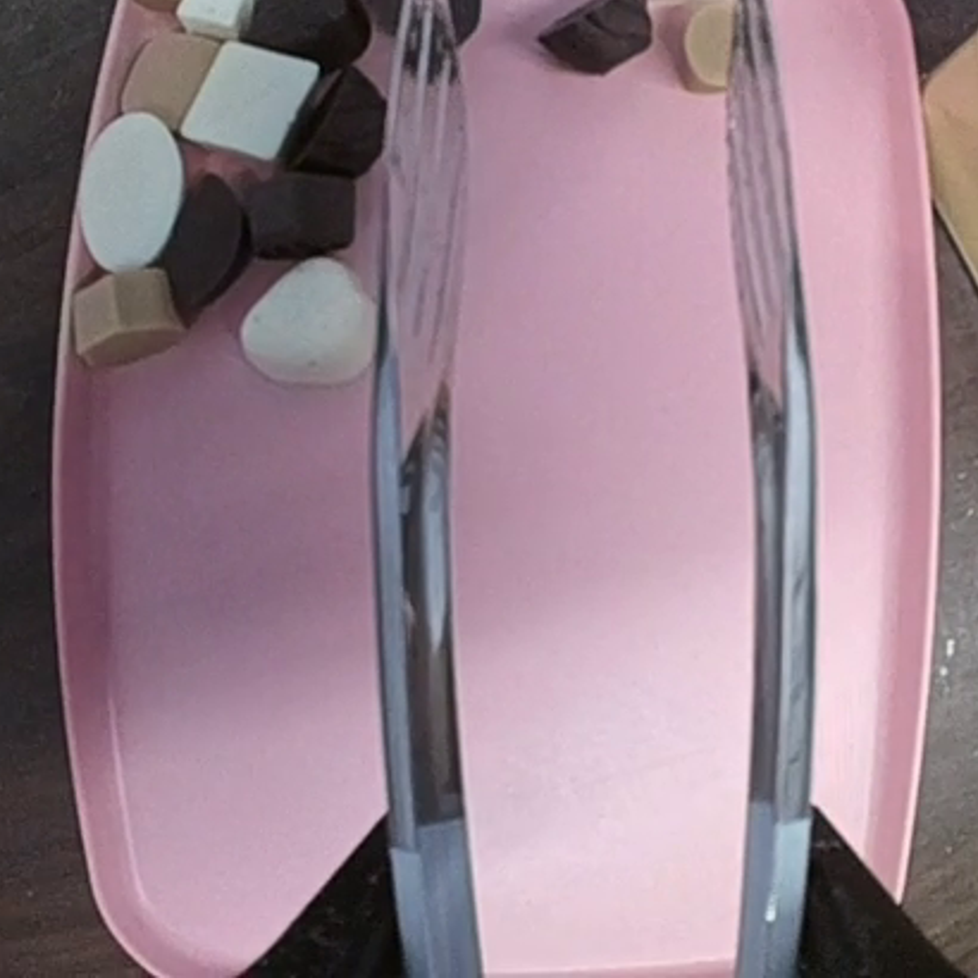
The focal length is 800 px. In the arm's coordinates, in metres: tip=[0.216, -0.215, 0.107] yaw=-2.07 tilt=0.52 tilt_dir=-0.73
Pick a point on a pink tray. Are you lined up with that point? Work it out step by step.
Pink tray: pixel (208, 483)
Spot straight below the gripper: (549, 674)
Error right in the image ≈ -0.084 m
Error up in the image ≈ 0.046 m
Image right, in the arm's axes = (cos(yaw), sin(yaw)) = (cos(-2.07), sin(-2.07)) = (-0.479, -0.878)
Image up, in the arm's axes = (-sin(yaw), cos(yaw)) = (0.878, -0.479)
Move = error right × image right + error up × image up = -0.084 × (-0.479, -0.878) + 0.046 × (0.878, -0.479) = (0.081, 0.052) m
New position = tip + move = (0.216, -0.215) + (0.081, 0.052) = (0.297, -0.163) m
Distance to move = √(0.081² + 0.052²) = 0.096 m
Lined up (within 0.02 m)? 0.096 ≥ 0.02, so no
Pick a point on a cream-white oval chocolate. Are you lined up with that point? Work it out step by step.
Cream-white oval chocolate: pixel (311, 335)
Spot straight below the gripper: (549, 674)
Error right in the image ≈ -0.056 m
Error up in the image ≈ 0.079 m
Image right, in the arm's axes = (cos(yaw), sin(yaw)) = (cos(-2.07), sin(-2.07)) = (-0.479, -0.878)
Image up, in the arm's axes = (-sin(yaw), cos(yaw)) = (0.878, -0.479)
Move = error right × image right + error up × image up = -0.056 × (-0.479, -0.878) + 0.079 × (0.878, -0.479) = (0.096, 0.011) m
New position = tip + move = (0.216, -0.215) + (0.096, 0.011) = (0.312, -0.204) m
Distance to move = √(0.096² + 0.011²) = 0.097 m
Lined up (within 0.02 m)? 0.097 ≥ 0.02, so no
